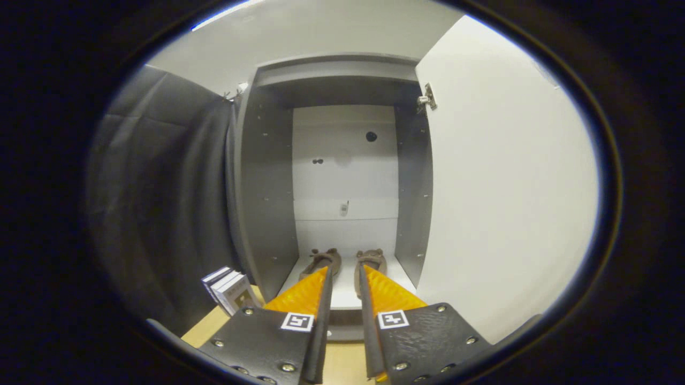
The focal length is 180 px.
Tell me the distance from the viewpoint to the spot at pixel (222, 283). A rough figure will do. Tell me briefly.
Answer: Roughly 41 cm.
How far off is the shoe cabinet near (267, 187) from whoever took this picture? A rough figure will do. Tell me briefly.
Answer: Close to 36 cm.
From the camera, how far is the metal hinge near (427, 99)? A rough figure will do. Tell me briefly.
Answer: About 25 cm.
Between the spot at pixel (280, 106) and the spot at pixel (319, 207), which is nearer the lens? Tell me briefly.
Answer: The spot at pixel (280, 106), I think.
